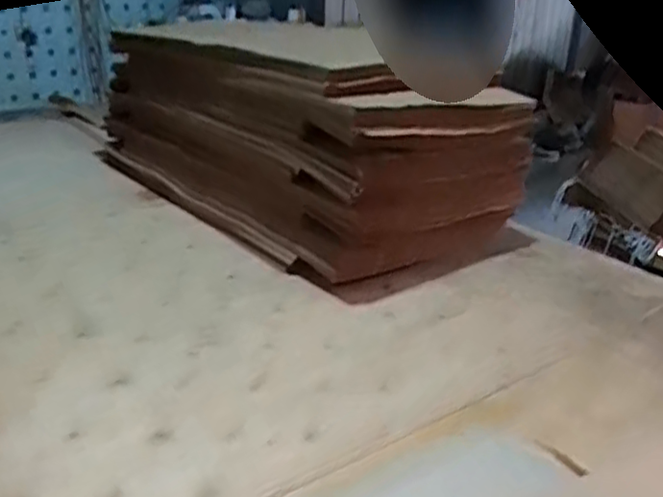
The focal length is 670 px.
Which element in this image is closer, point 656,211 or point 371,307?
point 371,307

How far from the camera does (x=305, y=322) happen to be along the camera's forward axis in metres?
0.850

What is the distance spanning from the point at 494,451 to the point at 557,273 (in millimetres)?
440

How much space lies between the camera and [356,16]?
8.088 ft

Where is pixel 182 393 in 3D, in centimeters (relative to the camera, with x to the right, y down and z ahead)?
(-15.5, 15.1, 69.6)

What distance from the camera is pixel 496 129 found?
3.130 ft

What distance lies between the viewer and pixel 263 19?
223.8cm

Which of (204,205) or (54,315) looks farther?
(204,205)

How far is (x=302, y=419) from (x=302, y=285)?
0.306 metres

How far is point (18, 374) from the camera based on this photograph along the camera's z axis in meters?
0.756

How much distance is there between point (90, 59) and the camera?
1.886 m

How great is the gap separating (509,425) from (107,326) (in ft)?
1.645

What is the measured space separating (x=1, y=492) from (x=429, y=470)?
14.55 inches

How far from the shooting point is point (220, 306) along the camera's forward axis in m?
0.903

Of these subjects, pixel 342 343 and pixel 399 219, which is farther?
pixel 399 219

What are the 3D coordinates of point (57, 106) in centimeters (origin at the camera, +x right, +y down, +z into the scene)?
(-70.1, -36.2, 171.2)

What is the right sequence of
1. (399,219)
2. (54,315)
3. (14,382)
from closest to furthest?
1. (14,382)
2. (54,315)
3. (399,219)

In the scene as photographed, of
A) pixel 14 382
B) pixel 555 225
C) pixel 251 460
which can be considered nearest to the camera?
pixel 251 460

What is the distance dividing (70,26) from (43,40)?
0.437 ft

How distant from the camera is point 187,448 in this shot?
0.621 m

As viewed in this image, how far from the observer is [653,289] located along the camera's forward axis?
0.964 metres

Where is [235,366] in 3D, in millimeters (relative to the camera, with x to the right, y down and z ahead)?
(-107, 132, 747)

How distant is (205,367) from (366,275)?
0.962 ft
